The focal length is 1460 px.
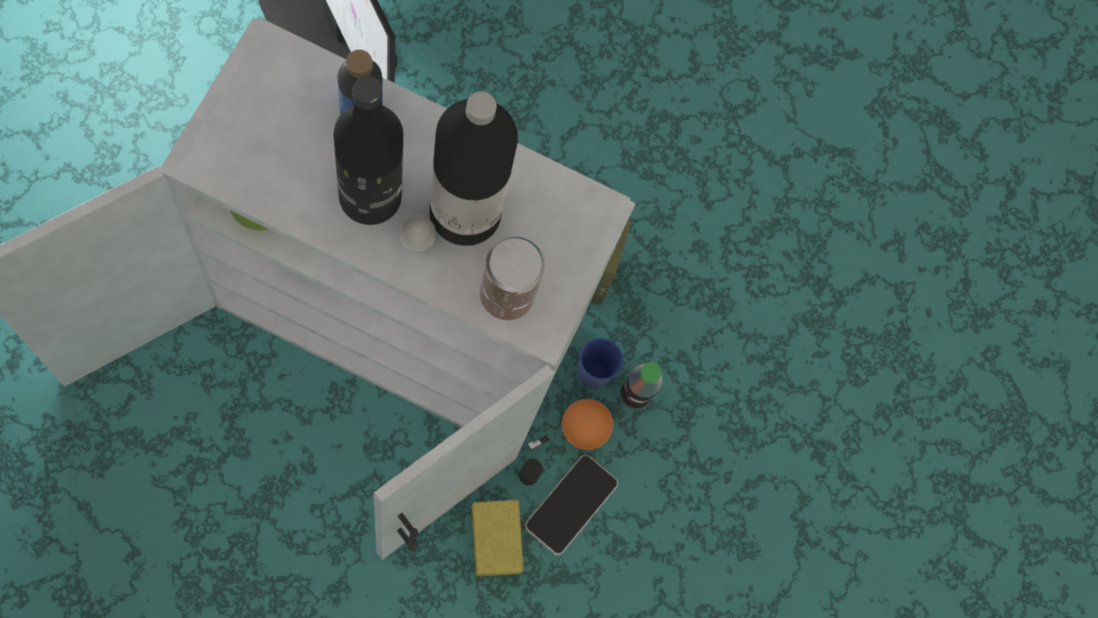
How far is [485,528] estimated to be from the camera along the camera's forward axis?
219.0 cm

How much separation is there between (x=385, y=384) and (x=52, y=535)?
535 millimetres

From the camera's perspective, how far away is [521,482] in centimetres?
225.3

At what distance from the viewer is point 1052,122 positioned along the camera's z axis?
2530 mm

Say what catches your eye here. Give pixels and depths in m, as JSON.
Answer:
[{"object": "sponge", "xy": [496, 538], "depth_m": 2.188}]

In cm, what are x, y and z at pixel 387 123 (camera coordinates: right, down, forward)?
(-17.2, -19.7, 155.5)

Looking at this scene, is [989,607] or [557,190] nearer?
[557,190]

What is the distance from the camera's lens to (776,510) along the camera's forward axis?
2.284 m

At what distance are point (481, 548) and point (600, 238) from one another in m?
0.616

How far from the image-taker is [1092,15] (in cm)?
260.0

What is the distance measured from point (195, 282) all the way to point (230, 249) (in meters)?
0.153

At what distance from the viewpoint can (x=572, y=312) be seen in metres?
1.755

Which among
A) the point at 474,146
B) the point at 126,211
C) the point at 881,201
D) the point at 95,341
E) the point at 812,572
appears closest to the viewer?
the point at 474,146

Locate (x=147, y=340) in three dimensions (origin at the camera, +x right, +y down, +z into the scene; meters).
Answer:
(-0.615, 0.049, 2.242)

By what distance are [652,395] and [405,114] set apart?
0.646 metres

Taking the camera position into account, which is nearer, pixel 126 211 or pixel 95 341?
pixel 126 211

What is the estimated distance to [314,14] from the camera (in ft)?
7.967

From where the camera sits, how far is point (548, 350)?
1.739 m
